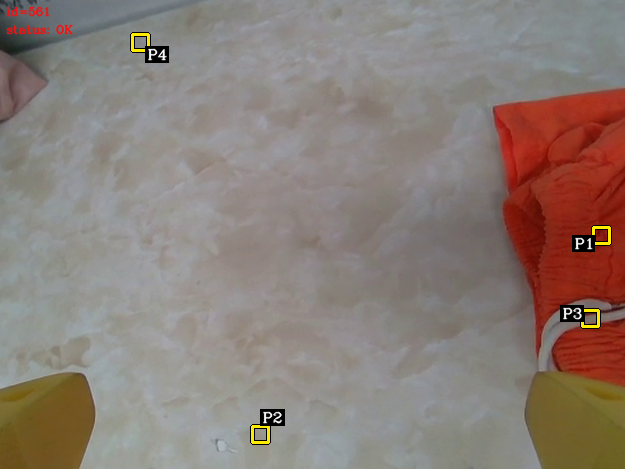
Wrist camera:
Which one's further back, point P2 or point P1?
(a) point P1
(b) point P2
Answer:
(b) point P2
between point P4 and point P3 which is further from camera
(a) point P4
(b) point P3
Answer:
(a) point P4
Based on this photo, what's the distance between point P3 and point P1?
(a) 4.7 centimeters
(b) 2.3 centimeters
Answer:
(a) 4.7 centimeters
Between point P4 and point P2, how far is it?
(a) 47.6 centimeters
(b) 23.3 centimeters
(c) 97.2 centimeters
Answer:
(a) 47.6 centimeters
